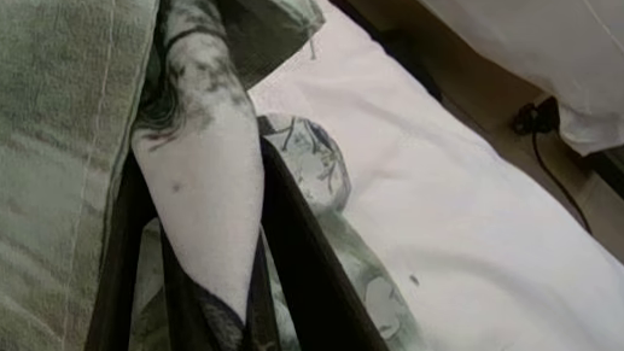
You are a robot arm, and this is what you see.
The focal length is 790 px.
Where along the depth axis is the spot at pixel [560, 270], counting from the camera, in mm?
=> Approx. 632 mm
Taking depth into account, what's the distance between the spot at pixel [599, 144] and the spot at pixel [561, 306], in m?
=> Approx. 0.699 m
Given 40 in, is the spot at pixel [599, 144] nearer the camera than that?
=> No
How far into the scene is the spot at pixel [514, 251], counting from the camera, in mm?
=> Approx. 619 mm
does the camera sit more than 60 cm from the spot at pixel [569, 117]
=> Yes
